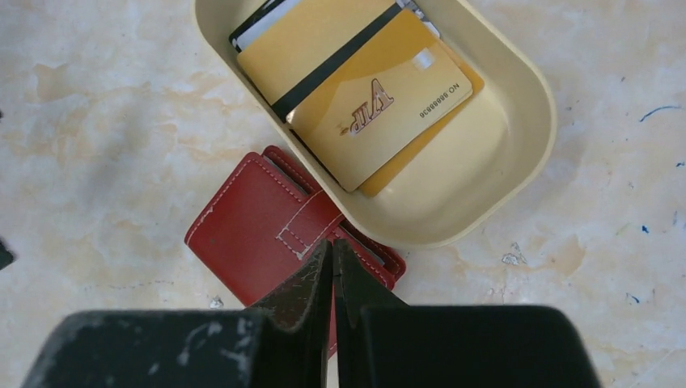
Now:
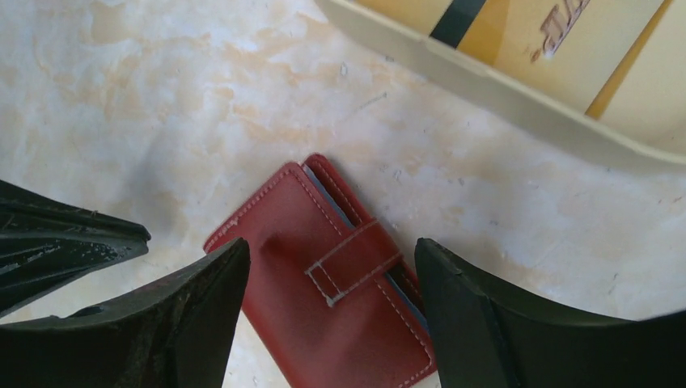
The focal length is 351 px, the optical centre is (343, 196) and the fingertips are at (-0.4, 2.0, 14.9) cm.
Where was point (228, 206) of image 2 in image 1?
[184, 222]
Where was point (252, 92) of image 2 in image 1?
[193, 124]
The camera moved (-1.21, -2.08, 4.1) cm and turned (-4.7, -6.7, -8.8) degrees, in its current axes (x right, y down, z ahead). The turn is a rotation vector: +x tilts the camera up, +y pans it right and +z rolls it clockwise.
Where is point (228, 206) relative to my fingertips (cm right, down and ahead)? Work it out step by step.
Same point in image 1: (184, 222)
Lens distortion: small
Corrected for the turn = (184, 222) rotated by (4.7, 6.7, 8.8) degrees = (231, 172)
Shift in y = 172 − 206 = -34 px
Pixels from centre = 172 − 196 = -24 px
Depth = (focal length × move down − pixels from centre × move ahead) ÷ shift = (351 × (-2.08) − (-24) × 4.1) ÷ (-34) = (-730.08 − (-98.4)) ÷ (-34) = -631.68 ÷ (-34) = 18.6 cm
Right of the camera = (x − centre x) × depth ÷ focal length = (228 − 343) × 18.6 ÷ 351 = -6.1 cm
Down from the camera = (y − centre y) × depth ÷ focal length = (206 − 196) × 18.6 ÷ 351 = 0.5 cm
From the fingertips = (right, down, depth) − fingertips = (-6.1, 0.5, 18.6) − (-0.4, 2.0, 14.9) = (-5.7, -1.5, 3.7) cm
Would closing now pinch that exact spot? no
